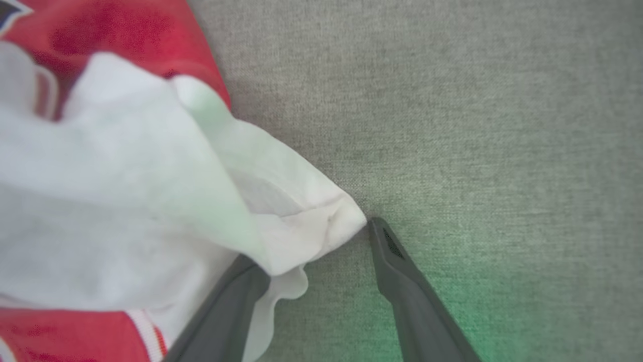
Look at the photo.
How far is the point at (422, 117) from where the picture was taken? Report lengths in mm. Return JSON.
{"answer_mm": 100}
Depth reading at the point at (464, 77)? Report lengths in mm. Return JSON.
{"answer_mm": 100}
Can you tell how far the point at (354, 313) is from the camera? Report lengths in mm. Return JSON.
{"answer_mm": 95}
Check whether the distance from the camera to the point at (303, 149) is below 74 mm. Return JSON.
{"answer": false}
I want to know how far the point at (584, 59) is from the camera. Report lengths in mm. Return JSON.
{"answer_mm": 96}
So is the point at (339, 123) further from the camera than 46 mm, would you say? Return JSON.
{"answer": true}
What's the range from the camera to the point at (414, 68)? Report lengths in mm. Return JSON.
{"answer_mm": 104}
